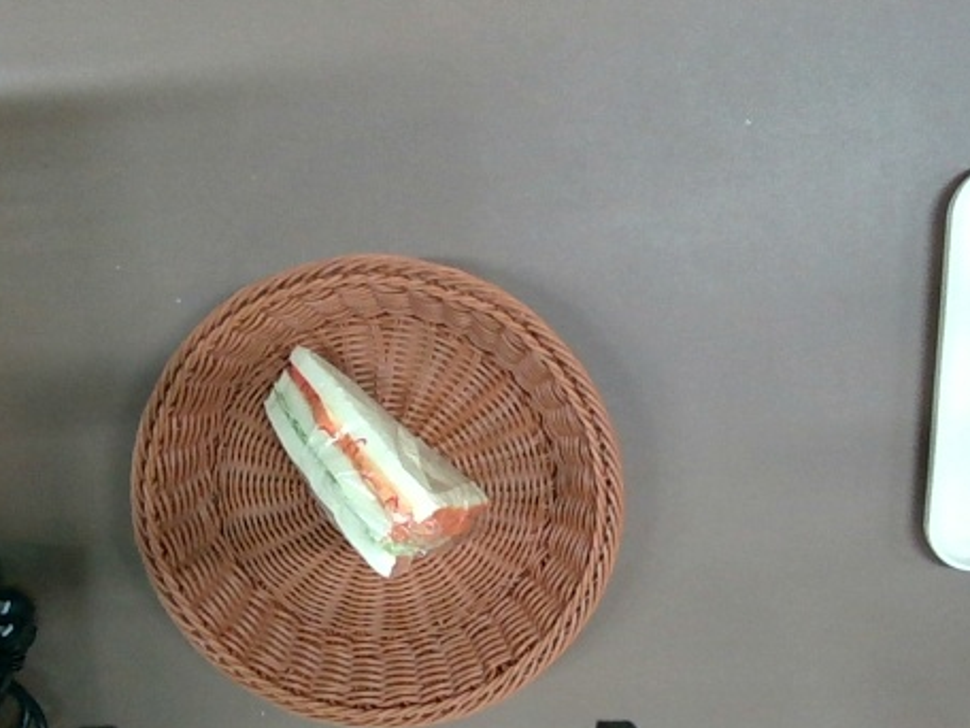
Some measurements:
the basket at <235, 586> z-depth:
53.1 cm
range to the sandwich at <366, 458>:
43.3 cm
the worktop at <471, 75> z-depth:
49.6 cm
width of the basket at <235, 586> in scene:
28.9 cm
the basket at <235, 586> to the sandwich at <366, 458> dist:
16.5 cm
